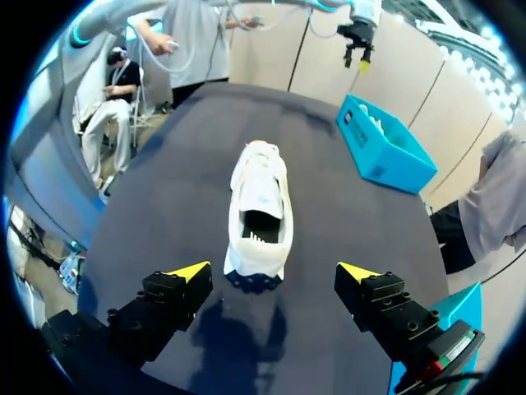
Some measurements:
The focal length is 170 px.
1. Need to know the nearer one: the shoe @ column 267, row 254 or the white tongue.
the shoe
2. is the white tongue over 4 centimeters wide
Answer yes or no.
yes
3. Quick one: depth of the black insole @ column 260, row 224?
roughly 27.3 centimeters
